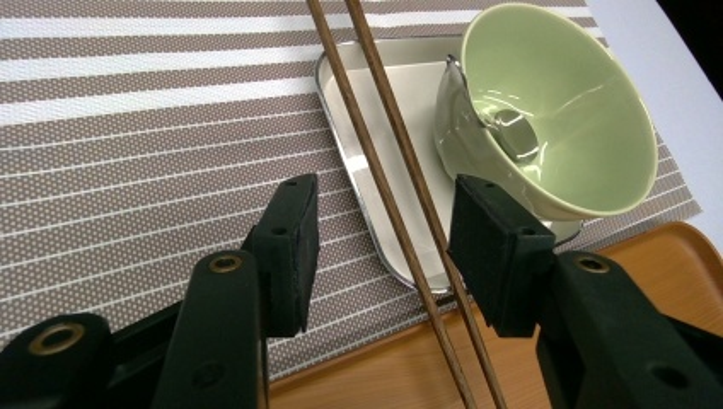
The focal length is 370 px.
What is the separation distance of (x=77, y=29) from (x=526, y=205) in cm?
23.5

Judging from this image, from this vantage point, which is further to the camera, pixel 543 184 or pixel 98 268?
pixel 543 184

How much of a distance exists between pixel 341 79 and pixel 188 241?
112mm

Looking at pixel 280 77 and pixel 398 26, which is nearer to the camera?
pixel 280 77

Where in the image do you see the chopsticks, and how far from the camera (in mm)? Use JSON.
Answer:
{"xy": [391, 207], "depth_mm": 183}

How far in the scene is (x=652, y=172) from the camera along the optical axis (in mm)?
186

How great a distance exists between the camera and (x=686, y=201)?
30.0cm

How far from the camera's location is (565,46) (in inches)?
8.42

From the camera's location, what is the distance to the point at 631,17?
0.373 metres

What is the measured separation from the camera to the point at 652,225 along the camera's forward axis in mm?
276

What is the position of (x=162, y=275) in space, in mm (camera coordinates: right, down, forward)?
(-86, 31, 160)

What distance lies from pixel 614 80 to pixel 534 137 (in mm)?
51

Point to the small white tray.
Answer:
(367, 109)

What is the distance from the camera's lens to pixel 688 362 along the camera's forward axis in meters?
0.049

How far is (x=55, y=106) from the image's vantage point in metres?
0.168

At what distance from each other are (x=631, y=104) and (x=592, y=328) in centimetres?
20.5

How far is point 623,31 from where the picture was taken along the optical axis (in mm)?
358

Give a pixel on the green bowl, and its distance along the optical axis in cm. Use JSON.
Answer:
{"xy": [553, 103], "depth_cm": 23.5}

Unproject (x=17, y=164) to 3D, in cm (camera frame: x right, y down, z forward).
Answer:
(-14.5, -1.7, 15.5)

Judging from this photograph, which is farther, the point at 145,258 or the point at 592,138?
the point at 592,138
